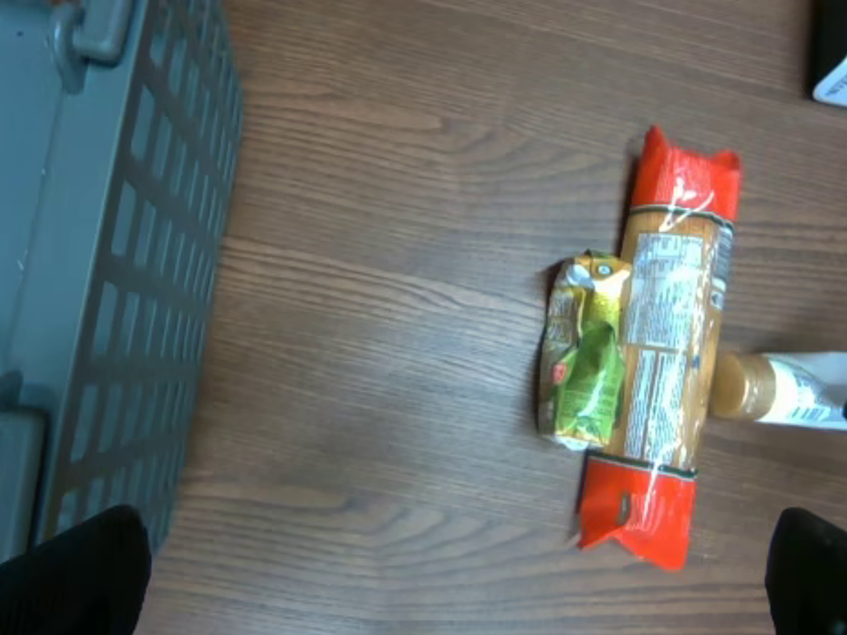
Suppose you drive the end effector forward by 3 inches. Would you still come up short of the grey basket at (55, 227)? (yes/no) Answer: Yes
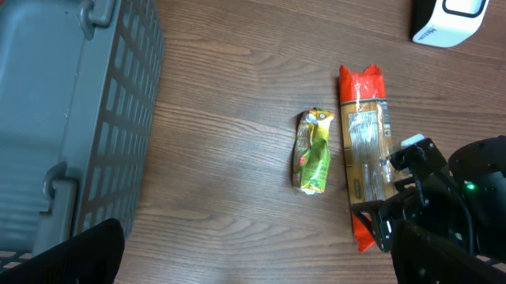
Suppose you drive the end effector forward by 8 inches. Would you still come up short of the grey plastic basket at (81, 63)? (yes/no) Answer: No
